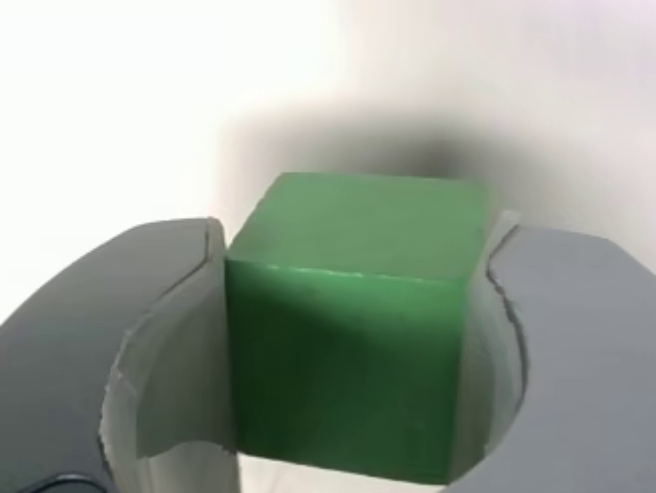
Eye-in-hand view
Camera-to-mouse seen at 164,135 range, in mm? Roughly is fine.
Not in this picture
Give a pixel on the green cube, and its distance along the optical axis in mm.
358,321, 113 mm
